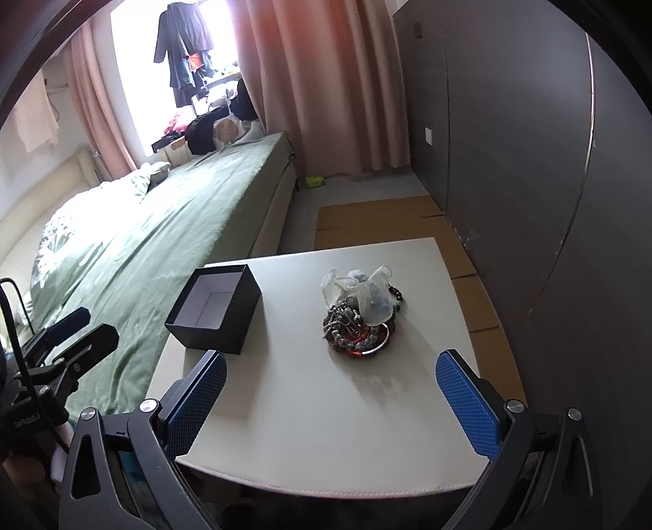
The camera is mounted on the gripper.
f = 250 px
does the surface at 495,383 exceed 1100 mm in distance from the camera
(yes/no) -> No.
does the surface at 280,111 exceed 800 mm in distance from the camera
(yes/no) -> Yes.
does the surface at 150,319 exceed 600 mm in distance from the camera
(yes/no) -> No.
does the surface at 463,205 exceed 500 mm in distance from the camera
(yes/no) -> Yes.
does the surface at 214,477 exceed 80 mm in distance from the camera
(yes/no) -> Yes.
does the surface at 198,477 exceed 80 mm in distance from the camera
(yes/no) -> Yes.
